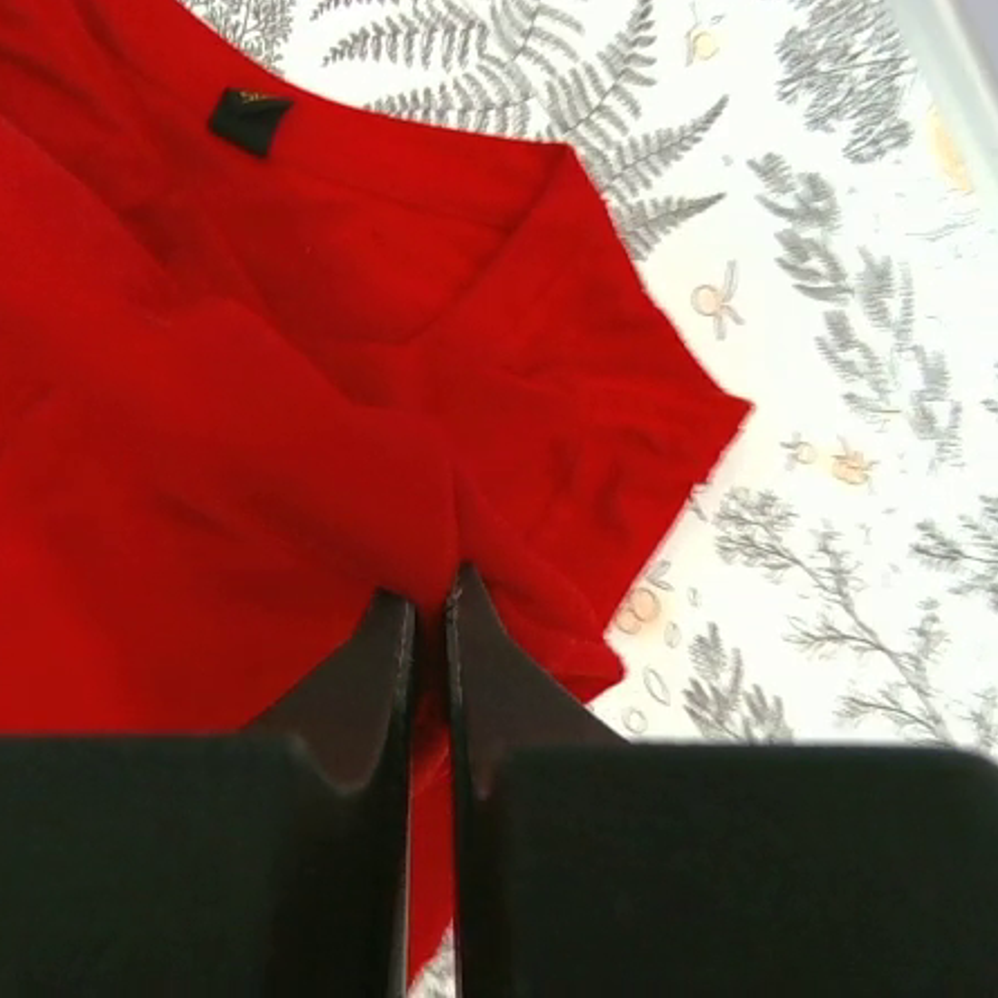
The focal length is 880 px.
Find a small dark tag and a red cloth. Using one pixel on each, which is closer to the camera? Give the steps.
Small dark tag: at (245, 117), depth ≈ 22.6 cm
Red cloth: at (124, 516), depth ≈ 19.8 cm
Depths: 19.8 < 22.6
Answer: red cloth
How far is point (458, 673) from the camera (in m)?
0.096
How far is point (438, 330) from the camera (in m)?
0.230
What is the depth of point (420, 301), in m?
0.232
